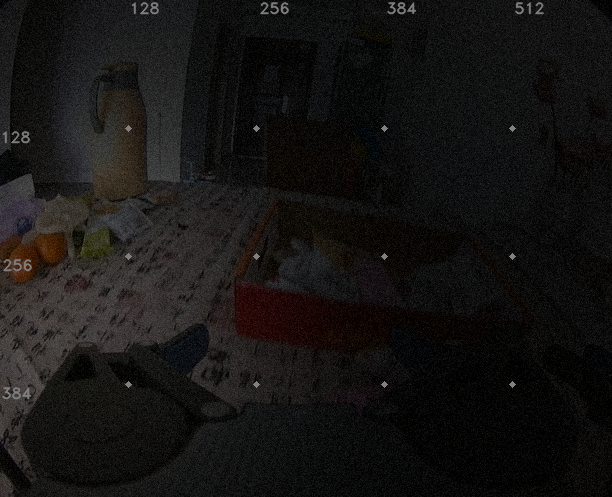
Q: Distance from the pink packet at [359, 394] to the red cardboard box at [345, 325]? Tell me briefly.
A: Looks like 2.5 in.
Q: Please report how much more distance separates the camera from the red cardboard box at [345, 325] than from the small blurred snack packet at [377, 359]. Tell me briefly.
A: 1.5 in behind.
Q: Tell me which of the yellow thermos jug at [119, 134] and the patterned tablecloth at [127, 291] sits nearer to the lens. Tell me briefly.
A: The patterned tablecloth is nearer.
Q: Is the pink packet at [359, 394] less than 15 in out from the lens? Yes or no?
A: yes
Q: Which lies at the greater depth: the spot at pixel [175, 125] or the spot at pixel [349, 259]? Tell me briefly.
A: My answer is the spot at pixel [175, 125].
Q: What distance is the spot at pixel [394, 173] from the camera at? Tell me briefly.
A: It's about 74.6 in away.
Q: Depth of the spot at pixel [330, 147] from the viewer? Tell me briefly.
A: I'd say 46.9 in.
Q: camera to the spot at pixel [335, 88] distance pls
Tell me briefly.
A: Looks like 104.8 in.
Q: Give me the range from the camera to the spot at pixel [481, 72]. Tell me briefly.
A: Its depth is about 40.8 in.
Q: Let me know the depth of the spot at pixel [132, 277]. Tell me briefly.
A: Roughly 12.7 in.
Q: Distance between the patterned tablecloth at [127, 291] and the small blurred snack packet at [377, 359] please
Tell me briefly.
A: The distance is about 11.3 in.
